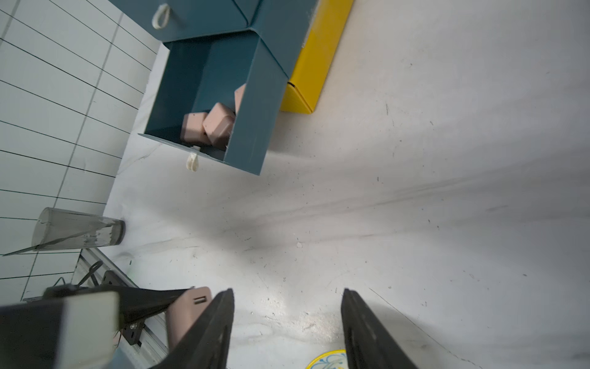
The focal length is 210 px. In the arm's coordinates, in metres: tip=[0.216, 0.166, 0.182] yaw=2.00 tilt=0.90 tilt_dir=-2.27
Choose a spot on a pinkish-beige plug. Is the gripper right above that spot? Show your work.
Pinkish-beige plug: pixel (218, 123)
Going straight down, the gripper lands at: (360, 276)
Gap right in the image ≈ -0.135 m
Gap up in the image ≈ 0.169 m
Image right, in the arm's axes = (cos(yaw), sin(yaw)) = (cos(2.00), sin(2.00)) = (-0.416, 0.909)
Image up, in the arm's axes = (-sin(yaw), cos(yaw)) = (-0.909, -0.416)
Move = gap right * image right + gap up * image up = -0.135 * (-0.416, 0.909) + 0.169 * (-0.909, -0.416) = (-0.097, -0.193) m
Target = tip + move = (0.216, 0.166) + (-0.097, -0.193) = (0.119, -0.027) m
Length of the move = sqrt((-0.097)^2 + (-0.193)^2) = 0.216 m
Lined up (within 0.02 m)? 0.216 >= 0.02, so no
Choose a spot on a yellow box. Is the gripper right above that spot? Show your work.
Yellow box: pixel (310, 72)
Going straight down, the gripper lands at: (360, 276)
Gap right in the image ≈ -0.030 m
Gap up in the image ≈ 0.240 m
Image right, in the arm's axes = (cos(yaw), sin(yaw)) = (cos(2.00), sin(2.00)) = (-0.416, 0.909)
Image up, in the arm's axes = (-sin(yaw), cos(yaw)) = (-0.909, -0.416)
Move = gap right * image right + gap up * image up = -0.030 * (-0.416, 0.909) + 0.240 * (-0.909, -0.416) = (-0.206, -0.127) m
Target = tip + move = (0.216, 0.166) + (-0.206, -0.127) = (0.010, 0.039) m
Length of the move = sqrt((-0.206)^2 + (-0.127)^2) = 0.242 m
Lined up (within 0.02 m)? 0.242 >= 0.02, so no
